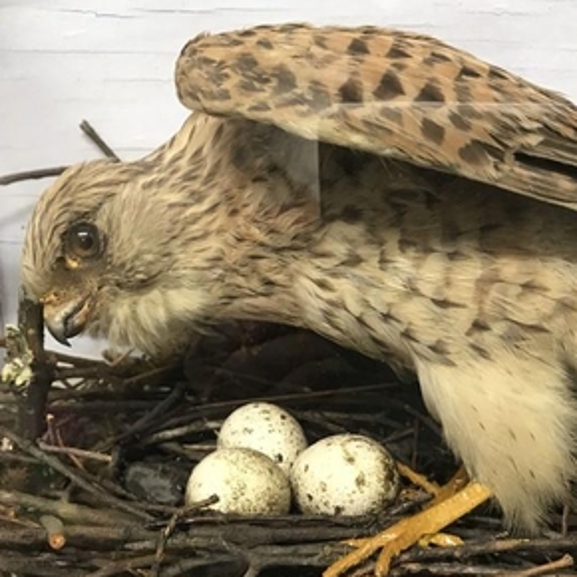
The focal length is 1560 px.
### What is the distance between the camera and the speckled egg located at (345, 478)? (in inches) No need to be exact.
About 21 inches

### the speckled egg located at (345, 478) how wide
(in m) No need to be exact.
About 0.04 meters

